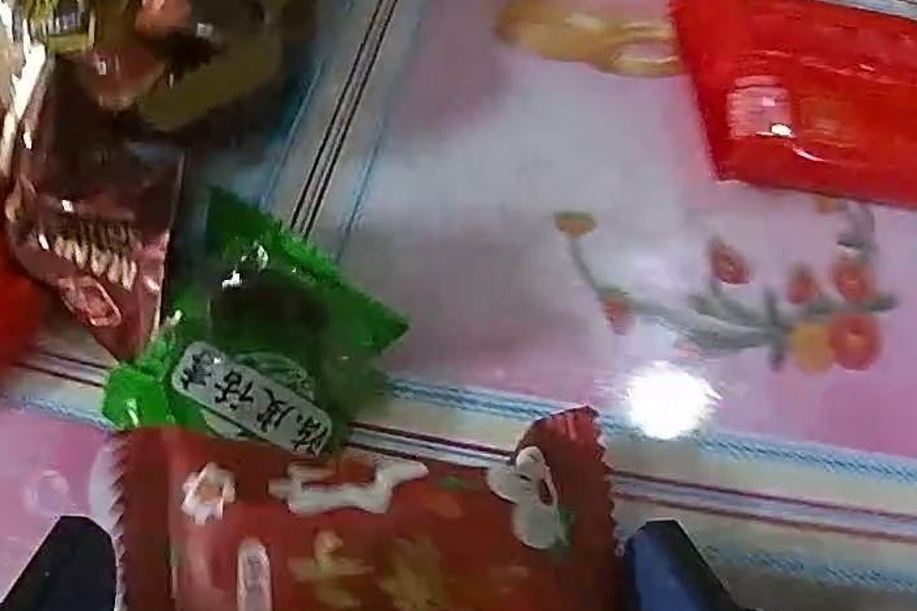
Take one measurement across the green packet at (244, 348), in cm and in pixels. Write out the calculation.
True span ≈ 3.6 cm
Edge pixels: (171, 308), (354, 410)
Span in pixels = √((354 − 171)² + (410 − 308)²) = 210 px
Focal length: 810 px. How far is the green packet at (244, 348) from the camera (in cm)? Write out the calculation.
Depth = focal length × true span / span in pixels = 810 × 3.6 / 210 = 13.9 cm
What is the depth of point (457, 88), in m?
0.180
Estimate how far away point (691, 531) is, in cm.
12.3
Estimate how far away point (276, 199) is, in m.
0.171
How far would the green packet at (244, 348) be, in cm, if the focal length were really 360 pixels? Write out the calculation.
Depth = focal length × true span / span in pixels = 360 × 3.6 / 210 = 6.2 cm
